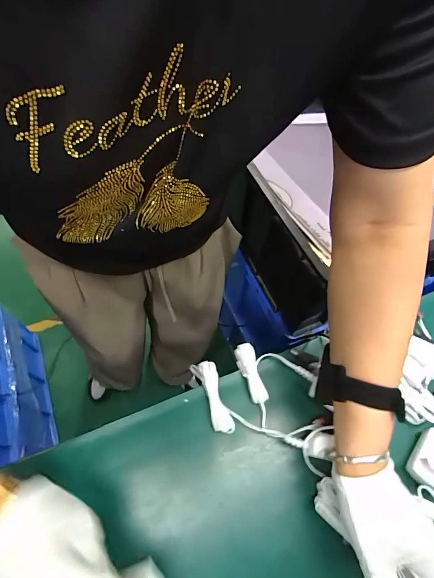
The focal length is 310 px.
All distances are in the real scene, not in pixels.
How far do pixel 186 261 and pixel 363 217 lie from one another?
298 mm

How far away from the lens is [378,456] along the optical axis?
28.0 cm

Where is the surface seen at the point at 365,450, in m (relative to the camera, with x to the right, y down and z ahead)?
(0.136, 0.149, 0.282)

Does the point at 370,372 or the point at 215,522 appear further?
the point at 215,522

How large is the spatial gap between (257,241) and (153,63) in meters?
0.514

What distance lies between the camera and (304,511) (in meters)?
0.332

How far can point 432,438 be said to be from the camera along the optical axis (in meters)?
0.362

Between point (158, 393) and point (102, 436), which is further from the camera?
point (158, 393)

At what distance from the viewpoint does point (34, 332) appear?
3.742ft

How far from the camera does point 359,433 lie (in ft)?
0.925

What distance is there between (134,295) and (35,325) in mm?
776

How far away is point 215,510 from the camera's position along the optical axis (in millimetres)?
333

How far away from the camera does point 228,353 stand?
1156 mm

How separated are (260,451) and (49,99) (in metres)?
0.379

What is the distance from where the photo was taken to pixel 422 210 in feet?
0.849

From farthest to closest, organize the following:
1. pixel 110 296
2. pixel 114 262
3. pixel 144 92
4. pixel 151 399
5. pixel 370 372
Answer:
pixel 151 399
pixel 110 296
pixel 114 262
pixel 370 372
pixel 144 92

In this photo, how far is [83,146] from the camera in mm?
182

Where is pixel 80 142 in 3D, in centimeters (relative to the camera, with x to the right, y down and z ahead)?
(-8.0, -8.6, 18.0)

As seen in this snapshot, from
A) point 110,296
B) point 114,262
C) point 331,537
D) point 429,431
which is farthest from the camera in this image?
point 110,296

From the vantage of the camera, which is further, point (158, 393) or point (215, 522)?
point (158, 393)

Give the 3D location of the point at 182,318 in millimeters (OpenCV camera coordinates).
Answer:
(-83, 71, 739)

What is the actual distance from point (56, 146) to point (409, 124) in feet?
0.743

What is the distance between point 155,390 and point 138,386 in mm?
66
